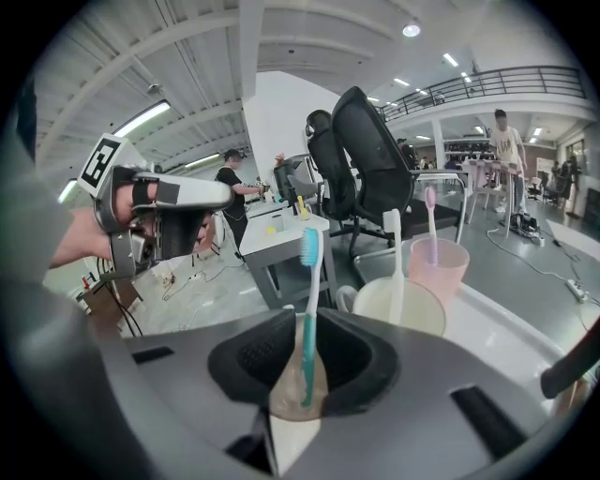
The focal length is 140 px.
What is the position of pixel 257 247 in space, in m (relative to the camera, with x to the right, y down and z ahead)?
(-0.207, 0.036, 0.588)

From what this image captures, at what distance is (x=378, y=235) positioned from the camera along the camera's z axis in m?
1.217

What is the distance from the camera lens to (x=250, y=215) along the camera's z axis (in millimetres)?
1496

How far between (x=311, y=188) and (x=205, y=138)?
367.6cm

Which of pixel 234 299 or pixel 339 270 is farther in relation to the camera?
pixel 234 299

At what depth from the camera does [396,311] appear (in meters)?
0.102

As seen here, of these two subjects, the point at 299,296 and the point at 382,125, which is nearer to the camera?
the point at 382,125

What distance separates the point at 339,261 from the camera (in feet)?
3.811

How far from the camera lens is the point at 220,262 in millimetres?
2398

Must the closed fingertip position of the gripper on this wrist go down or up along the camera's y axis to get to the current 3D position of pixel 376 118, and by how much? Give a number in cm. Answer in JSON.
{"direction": "up", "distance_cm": 45.3}

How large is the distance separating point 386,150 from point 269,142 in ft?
8.047

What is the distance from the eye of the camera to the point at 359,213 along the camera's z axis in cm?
81.8

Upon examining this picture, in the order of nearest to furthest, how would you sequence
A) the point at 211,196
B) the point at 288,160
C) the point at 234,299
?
the point at 211,196 → the point at 234,299 → the point at 288,160

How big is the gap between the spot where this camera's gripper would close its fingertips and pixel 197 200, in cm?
13.8

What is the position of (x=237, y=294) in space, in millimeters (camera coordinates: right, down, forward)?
(-813, 672, 1534)

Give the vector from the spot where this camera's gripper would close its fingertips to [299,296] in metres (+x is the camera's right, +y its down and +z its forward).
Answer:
(-0.027, 0.270, 0.646)

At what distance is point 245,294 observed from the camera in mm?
1519

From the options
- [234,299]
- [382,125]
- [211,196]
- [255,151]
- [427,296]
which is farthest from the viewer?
[255,151]

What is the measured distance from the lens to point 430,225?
0.169 metres

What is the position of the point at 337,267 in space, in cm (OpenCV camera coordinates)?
(24.7, 22.8, 108.8)

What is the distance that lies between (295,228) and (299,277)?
0.360m

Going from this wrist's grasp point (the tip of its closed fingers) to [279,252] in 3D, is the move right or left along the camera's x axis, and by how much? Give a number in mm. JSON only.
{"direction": "left", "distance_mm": 105}

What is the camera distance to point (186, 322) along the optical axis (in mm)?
1186

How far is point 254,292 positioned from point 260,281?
1098mm

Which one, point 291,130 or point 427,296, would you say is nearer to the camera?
point 427,296

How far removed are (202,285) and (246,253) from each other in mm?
1888

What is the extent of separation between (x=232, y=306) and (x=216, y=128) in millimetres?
3912
